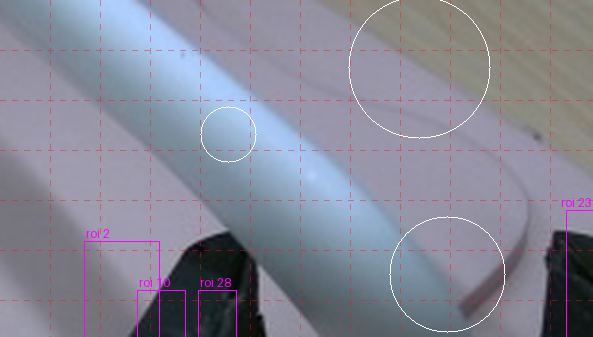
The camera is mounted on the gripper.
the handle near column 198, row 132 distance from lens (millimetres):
82
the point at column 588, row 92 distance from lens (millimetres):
363
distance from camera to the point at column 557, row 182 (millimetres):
169
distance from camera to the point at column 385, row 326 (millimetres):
76
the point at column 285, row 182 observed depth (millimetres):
78
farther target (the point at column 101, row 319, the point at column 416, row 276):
point at column 101, row 319
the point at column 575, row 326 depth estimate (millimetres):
85
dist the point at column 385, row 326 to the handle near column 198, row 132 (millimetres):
32
